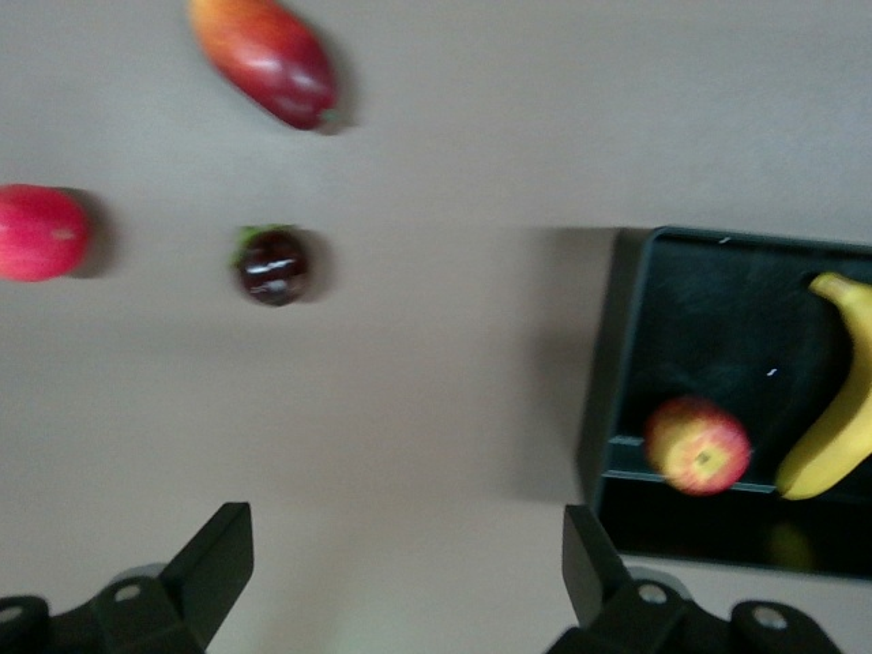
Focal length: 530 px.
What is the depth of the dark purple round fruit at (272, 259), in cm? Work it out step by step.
Actual size ≈ 6.0 cm
Endpoints: (272, 226), (272, 305)
Size in pixels = 305 - 226 = 79 px
Distance = focal length * actual size / size in pixels = 530 * 6.0 / 79 = 40.3 cm
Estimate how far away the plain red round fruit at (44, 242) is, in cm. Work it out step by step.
Actual size ≈ 7.1 cm
Endpoints: (44, 187), (44, 279)
Size in pixels = 279 - 187 = 92 px
Distance = focal length * actual size / size in pixels = 530 * 7.1 / 92 = 40.9 cm
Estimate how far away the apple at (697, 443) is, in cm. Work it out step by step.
Actual size ≈ 7.0 cm
Endpoints: (663, 478), (728, 413)
Size in pixels = sqrt((728 - 663)^2 + (478 - 413)^2) = 92 px
Distance = focal length * actual size / size in pixels = 530 * 7.0 / 92 = 40.3 cm
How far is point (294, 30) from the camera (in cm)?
35.1
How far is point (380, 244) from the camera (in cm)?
43.4
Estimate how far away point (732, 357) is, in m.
0.444
